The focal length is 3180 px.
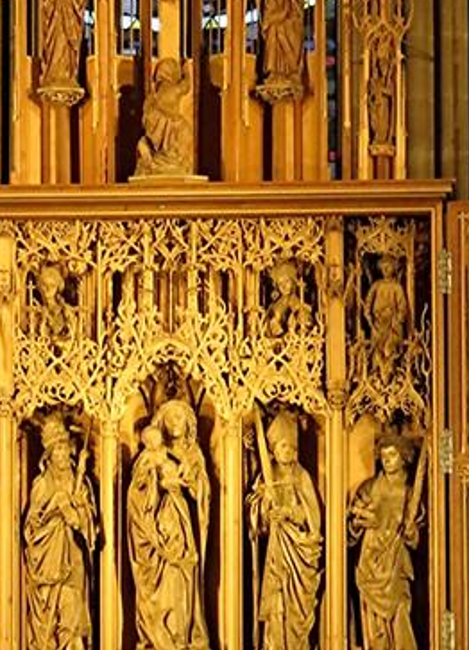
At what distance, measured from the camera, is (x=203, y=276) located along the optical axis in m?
18.0

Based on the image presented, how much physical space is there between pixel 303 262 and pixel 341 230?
0.94 ft

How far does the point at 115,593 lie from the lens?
17.7 meters

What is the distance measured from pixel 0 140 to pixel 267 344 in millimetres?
3035

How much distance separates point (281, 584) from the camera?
17.7m

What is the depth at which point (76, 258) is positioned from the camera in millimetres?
18058

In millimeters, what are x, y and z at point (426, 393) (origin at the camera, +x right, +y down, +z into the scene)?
(1083, 383, 17866)

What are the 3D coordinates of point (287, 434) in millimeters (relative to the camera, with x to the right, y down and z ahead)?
(296, 613, 17820)

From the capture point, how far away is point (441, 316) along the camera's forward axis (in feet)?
58.7

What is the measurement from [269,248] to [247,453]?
1.17 meters

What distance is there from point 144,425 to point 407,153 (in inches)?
118

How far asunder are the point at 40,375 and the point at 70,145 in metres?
1.44

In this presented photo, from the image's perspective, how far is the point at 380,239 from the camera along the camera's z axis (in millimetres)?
17927

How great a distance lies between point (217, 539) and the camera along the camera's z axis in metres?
17.8

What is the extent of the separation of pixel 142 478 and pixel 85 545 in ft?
1.63

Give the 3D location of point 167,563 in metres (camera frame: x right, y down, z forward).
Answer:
(-0.37, 1.32, 17.63)

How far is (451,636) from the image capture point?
17535mm

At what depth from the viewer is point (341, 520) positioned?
17672mm
